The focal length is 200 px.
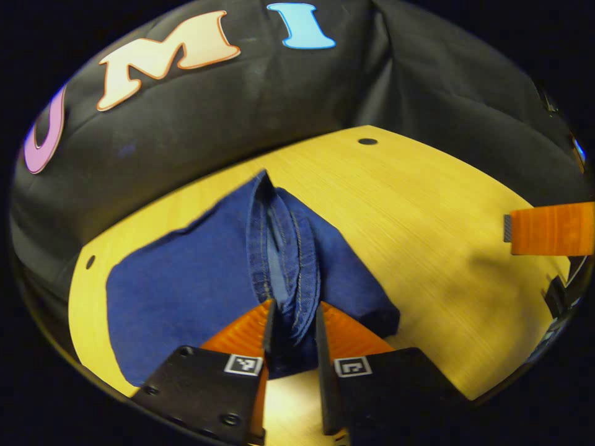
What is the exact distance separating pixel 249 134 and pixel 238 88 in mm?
119

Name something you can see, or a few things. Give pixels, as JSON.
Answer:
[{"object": "blue jeans", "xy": [183, 290]}, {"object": "yellow table", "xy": [431, 204]}]

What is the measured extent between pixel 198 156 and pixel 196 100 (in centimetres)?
14.2

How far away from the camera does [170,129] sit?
0.931 ft

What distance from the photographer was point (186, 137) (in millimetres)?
311

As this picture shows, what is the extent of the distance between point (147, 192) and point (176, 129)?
0.20 m

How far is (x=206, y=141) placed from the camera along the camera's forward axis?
34.2cm

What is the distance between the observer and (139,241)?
0.31 m

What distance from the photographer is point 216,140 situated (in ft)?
1.15

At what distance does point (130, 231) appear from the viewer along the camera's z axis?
1.107 feet

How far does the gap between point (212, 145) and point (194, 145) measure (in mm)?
39

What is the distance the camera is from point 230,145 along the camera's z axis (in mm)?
376

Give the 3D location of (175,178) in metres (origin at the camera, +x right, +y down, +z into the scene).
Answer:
(-0.278, -0.117, 0.381)

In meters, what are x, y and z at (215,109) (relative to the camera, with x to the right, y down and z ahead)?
(-0.154, -0.240, 0.291)

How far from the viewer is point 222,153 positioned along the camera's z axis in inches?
15.12
